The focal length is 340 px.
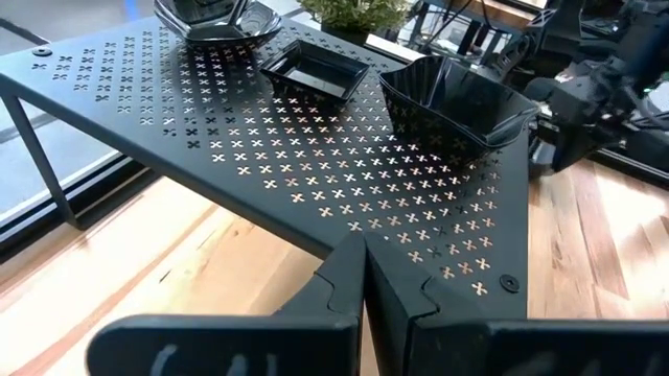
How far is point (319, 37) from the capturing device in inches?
12.25

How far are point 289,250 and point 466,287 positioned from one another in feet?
0.679

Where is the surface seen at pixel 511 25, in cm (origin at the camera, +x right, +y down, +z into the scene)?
(65.9, -62.4, 126.5)

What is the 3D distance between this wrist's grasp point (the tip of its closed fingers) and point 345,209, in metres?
0.061

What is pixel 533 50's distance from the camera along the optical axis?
0.522 meters

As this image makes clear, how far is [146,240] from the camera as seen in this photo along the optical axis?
298 mm

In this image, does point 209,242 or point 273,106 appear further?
point 209,242

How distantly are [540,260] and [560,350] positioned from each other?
0.416 metres

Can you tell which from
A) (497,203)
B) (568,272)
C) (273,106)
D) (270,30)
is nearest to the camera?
(497,203)

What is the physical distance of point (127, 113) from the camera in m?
0.184

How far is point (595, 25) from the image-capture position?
134.1 centimetres

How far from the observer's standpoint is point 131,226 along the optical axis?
30.5 centimetres

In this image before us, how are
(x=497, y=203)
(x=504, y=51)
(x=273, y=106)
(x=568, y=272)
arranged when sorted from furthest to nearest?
(x=504, y=51), (x=568, y=272), (x=273, y=106), (x=497, y=203)

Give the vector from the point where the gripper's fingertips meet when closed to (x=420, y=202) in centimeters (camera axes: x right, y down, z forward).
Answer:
(3.5, -1.3, 7.4)

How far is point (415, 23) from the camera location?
2.336 m

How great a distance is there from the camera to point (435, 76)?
25.4 cm

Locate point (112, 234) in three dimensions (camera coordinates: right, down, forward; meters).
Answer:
(-0.197, 0.038, 0.295)

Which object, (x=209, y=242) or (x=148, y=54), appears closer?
(x=148, y=54)

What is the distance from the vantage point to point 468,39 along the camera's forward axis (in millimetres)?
2481

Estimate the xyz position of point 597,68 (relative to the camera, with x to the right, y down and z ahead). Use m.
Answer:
(0.306, -0.144, 0.393)

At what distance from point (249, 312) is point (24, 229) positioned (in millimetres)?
192

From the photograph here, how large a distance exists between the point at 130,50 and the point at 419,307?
25.8 centimetres

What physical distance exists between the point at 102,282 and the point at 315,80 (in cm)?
22.8

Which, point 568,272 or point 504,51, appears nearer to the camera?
point 568,272

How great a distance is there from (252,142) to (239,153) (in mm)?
12

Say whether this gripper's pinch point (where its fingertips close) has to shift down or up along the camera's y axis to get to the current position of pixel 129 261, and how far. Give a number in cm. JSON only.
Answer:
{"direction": "down", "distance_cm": 4.0}

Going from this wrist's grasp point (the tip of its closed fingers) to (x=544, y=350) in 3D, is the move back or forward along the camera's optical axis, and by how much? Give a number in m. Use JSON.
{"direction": "back", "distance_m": 0.074}
